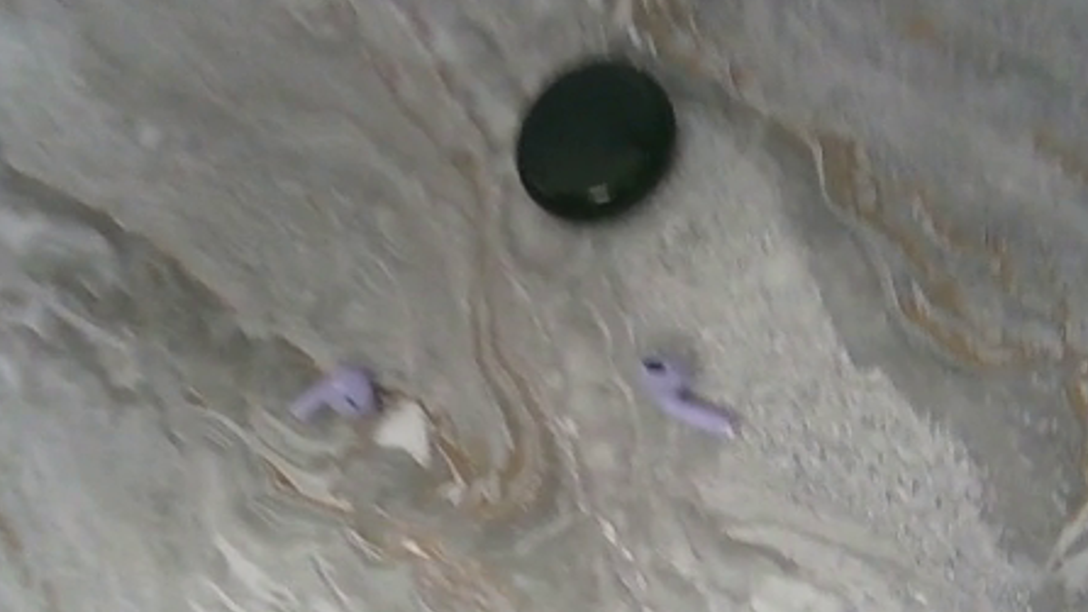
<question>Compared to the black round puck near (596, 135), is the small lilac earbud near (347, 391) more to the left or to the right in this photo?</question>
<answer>left</answer>
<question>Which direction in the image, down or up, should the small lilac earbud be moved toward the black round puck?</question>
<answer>up</answer>
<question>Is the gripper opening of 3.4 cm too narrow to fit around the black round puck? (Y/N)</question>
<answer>Y</answer>
